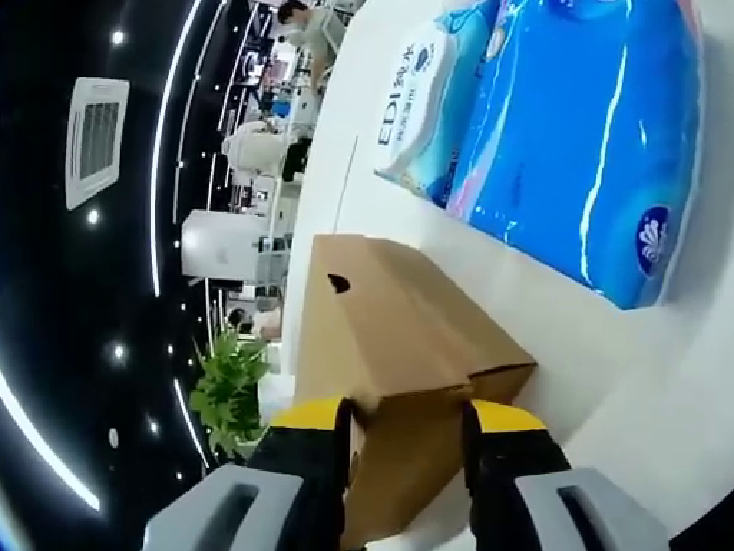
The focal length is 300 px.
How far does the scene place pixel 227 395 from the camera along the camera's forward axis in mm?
698

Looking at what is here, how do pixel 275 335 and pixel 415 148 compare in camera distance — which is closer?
pixel 415 148

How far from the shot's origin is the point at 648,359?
0.257ft

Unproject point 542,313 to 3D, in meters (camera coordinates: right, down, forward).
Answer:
(0.090, 0.020, 0.137)

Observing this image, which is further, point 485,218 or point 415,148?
point 415,148

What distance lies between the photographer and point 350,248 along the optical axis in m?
0.208

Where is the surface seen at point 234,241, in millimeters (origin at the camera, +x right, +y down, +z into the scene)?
(-2505, -613, 5291)

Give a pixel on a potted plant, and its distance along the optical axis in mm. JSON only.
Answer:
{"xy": [228, 389], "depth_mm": 703}

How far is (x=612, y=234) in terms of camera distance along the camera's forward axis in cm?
5.8

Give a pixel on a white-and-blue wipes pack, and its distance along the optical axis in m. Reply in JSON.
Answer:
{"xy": [416, 82], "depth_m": 0.147}

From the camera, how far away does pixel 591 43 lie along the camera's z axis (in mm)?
54

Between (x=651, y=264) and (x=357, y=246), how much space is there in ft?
0.595

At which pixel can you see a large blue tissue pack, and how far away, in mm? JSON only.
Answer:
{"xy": [589, 132], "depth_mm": 62}

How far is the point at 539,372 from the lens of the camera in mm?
134

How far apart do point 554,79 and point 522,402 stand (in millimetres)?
156

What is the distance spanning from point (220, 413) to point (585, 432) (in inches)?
32.19

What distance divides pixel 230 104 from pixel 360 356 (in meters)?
6.077

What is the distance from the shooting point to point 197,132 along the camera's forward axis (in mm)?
4552

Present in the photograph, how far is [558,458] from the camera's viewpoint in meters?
0.060

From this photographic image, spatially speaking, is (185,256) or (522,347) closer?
(522,347)
